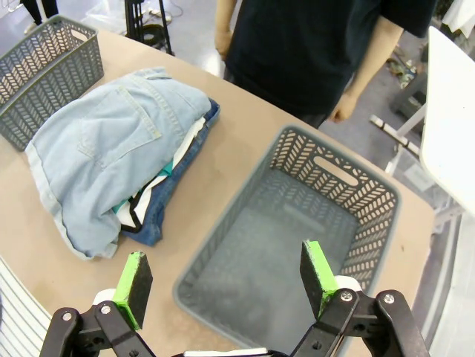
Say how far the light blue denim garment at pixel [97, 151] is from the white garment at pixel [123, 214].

4.1 inches

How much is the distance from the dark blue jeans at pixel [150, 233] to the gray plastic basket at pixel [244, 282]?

About 6.5 inches apart.

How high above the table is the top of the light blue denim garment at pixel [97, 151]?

It reaches 4.4 inches.

